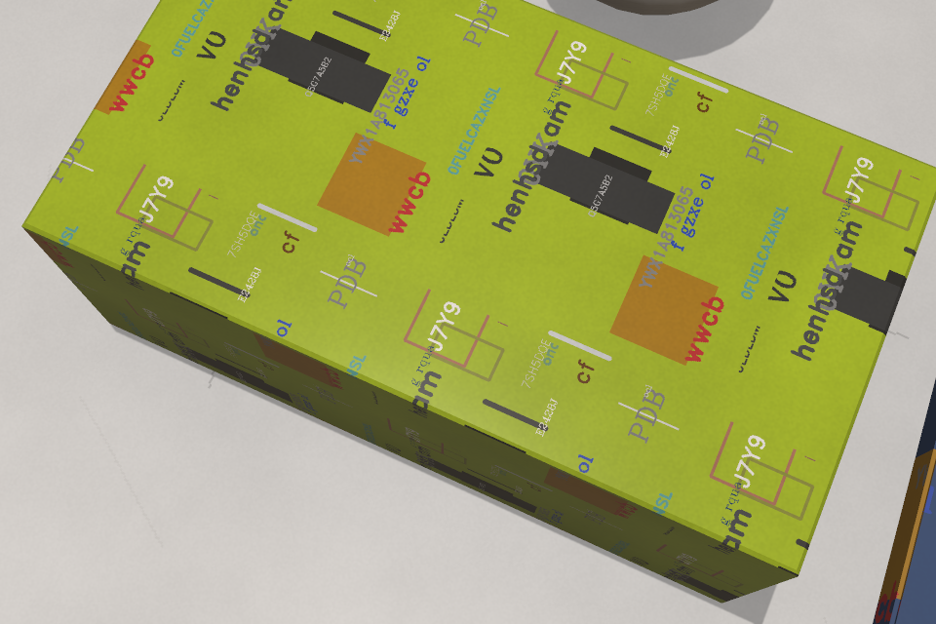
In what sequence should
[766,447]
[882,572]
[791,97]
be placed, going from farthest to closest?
[791,97] → [882,572] → [766,447]

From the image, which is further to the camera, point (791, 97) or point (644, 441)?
point (791, 97)

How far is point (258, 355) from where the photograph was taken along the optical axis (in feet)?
0.81

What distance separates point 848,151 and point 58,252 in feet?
0.52

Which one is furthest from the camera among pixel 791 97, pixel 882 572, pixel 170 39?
pixel 791 97

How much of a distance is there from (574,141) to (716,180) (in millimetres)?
29

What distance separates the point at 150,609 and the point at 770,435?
14.5 cm

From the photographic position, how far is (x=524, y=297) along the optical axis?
0.23 meters

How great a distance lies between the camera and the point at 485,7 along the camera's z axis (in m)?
0.25

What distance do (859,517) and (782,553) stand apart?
0.251 ft

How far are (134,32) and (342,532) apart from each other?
0.470ft

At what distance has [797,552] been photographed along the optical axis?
21.6 centimetres

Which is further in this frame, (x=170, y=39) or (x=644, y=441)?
(x=170, y=39)

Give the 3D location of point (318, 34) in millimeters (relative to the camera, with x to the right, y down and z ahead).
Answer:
(-30, -56, 247)

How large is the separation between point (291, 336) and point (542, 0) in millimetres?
141

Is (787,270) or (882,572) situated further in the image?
(882,572)

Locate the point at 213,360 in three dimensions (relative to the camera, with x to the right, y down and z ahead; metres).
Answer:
(-0.058, 0.011, 0.278)

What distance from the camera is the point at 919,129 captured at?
12.38 inches

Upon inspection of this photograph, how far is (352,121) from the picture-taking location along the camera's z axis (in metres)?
0.24

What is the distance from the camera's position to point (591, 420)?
0.22 metres

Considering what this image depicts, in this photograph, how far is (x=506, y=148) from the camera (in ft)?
0.79

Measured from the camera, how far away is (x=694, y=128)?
0.792 feet

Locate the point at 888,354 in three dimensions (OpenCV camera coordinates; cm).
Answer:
(10.3, 1.0, 29.6)
